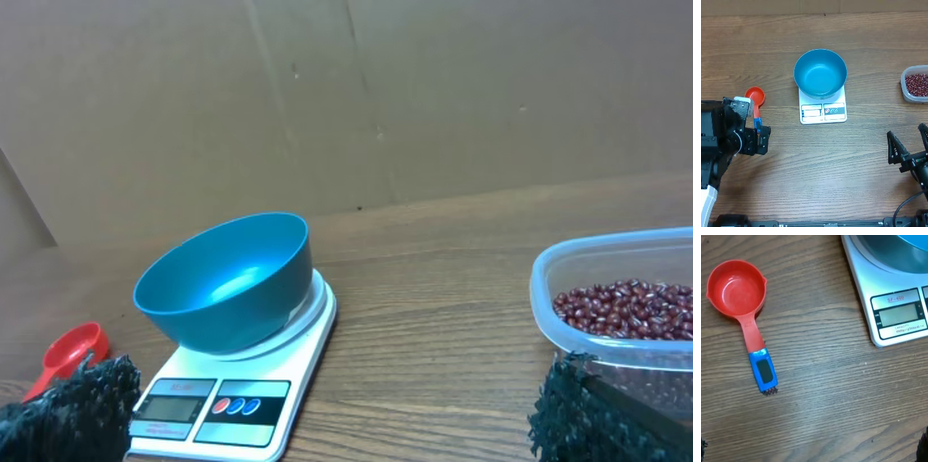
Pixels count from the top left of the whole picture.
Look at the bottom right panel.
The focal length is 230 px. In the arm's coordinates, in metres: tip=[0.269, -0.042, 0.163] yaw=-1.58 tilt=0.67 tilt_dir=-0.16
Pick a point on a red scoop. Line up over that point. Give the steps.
Red scoop: at (736, 291)
Spot straight below the gripper: (794, 421)
Offset right in the picture ≈ -0.075 m
Offset up in the picture ≈ 0.151 m
Picture right, in the arm's axes = (cos(yaw), sin(yaw)) = (cos(-1.58), sin(-1.58)) = (-0.009, -1.000)
Picture up, in the arm's axes = (-sin(yaw), cos(yaw)) = (1.000, -0.009)
Move = offset right · picture right + offset up · picture up = -0.075 · (-0.009, -1.000) + 0.151 · (1.000, -0.009) = (0.152, 0.074) m
Target = tip + move = (0.269, -0.042) + (0.152, 0.074) = (0.421, 0.032) m
Distance to move = √(0.152² + 0.074²) = 0.169 m
Lined up to begin with (within 0.02 m)? 0.169 ≥ 0.02, so no
